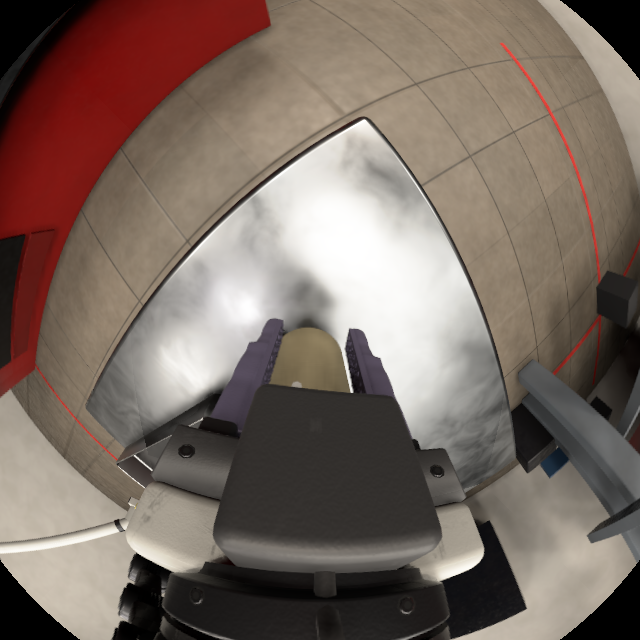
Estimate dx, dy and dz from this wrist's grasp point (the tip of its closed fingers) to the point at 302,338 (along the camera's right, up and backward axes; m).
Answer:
(-0.012, -0.006, -0.039)

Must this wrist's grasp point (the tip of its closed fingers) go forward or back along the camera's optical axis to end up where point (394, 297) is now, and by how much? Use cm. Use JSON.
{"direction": "forward", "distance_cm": 6.7}

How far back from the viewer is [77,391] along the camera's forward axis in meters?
1.28

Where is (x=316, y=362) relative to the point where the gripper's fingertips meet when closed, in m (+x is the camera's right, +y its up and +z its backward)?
(0.001, -0.020, -0.003)

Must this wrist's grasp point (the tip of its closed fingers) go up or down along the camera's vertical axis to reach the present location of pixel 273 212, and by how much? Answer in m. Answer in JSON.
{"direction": "up", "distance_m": 0.109}

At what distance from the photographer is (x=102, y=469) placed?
1742 mm

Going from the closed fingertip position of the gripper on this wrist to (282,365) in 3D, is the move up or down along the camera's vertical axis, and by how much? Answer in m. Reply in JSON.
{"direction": "down", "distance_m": 0.023}

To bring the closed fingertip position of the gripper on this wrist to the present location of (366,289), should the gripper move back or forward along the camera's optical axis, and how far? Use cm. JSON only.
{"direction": "forward", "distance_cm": 6.4}

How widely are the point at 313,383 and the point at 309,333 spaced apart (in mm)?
76

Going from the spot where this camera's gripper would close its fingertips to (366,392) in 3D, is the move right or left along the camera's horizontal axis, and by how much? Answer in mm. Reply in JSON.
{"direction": "right", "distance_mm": 24}

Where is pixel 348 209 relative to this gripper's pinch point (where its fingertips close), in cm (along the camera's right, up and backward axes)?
(3.0, 11.2, -3.6)

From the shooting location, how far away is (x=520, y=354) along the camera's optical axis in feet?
4.06

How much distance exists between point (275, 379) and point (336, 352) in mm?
66

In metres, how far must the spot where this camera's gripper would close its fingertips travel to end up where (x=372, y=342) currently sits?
0.10

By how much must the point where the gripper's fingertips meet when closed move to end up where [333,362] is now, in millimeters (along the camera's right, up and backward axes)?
(14, -23, -15)

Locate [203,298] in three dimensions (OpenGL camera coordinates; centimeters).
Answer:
(-12.1, 2.2, -23.0)

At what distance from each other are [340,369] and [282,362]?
4.5cm

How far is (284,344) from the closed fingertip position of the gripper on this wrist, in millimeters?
51

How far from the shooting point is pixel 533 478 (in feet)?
5.08

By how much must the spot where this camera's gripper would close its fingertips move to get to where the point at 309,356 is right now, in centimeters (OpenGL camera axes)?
(-0.4, -1.7, -1.0)
